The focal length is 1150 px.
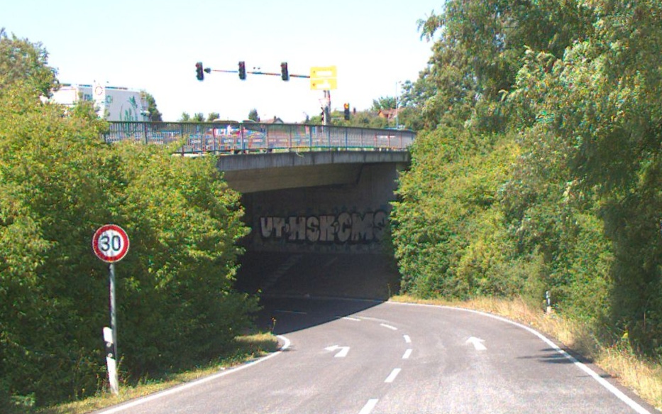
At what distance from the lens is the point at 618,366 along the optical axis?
18632mm

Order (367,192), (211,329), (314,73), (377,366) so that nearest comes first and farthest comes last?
(377,366)
(211,329)
(367,192)
(314,73)

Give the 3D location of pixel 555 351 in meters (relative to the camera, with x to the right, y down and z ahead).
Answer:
(4.79, 2.93, 24.03)

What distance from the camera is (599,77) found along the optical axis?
15.4 m

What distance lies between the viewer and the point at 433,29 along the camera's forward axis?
67.9ft

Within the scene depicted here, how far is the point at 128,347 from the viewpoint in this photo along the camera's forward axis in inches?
876

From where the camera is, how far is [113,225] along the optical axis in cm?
2167

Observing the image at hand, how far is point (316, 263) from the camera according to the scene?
196 feet

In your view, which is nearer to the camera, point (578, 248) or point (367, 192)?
point (578, 248)

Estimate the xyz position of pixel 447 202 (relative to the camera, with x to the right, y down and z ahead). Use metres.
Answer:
(5.10, -0.21, 49.99)

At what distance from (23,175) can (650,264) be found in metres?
11.7

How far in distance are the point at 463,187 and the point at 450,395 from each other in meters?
34.9

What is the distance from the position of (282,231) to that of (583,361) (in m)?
44.8

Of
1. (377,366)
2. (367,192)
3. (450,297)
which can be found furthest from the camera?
(367,192)

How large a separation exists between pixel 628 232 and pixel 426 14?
5498 mm

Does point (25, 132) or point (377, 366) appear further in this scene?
point (377, 366)

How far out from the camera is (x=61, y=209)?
19.7m

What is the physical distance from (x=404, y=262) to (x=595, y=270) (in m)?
25.7

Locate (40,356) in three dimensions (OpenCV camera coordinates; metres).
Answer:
(-4.40, 2.18, 17.74)

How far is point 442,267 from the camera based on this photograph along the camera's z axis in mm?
48743

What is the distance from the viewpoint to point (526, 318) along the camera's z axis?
36.1 metres

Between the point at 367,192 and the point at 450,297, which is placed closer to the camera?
the point at 450,297

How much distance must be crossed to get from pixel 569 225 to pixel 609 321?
5936 millimetres
